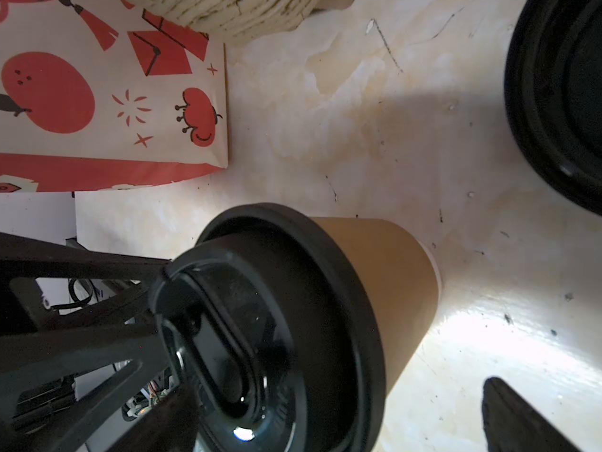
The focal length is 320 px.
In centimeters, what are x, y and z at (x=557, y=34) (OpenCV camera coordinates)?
(8.5, -5.9, 9.5)

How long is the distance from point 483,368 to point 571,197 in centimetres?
9.1

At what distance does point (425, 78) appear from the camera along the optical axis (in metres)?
0.151

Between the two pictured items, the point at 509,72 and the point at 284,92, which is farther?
the point at 284,92

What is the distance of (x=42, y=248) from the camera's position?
157 mm

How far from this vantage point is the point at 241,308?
94 millimetres

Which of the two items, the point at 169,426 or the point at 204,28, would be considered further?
the point at 204,28

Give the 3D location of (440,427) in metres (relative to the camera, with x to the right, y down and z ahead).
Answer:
(0.075, 0.100, 0.164)

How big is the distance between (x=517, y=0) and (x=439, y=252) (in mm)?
107

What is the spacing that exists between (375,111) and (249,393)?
14.2 cm

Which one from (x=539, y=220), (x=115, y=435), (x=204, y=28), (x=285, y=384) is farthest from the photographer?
(x=115, y=435)

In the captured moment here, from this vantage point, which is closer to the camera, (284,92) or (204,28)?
(204,28)

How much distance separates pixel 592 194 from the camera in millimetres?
86

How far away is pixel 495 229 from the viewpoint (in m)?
0.135

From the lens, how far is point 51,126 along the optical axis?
19.2 cm

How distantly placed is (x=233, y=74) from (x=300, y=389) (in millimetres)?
239

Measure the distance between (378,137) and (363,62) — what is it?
0.040 meters

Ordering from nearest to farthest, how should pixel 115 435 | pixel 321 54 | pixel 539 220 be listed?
pixel 539 220 < pixel 321 54 < pixel 115 435

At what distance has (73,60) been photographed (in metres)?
0.192

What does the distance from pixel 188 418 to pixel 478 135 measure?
0.150 metres

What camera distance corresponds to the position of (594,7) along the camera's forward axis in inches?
3.63

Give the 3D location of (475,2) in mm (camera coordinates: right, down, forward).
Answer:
(78, -93, 132)

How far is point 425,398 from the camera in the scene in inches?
6.63
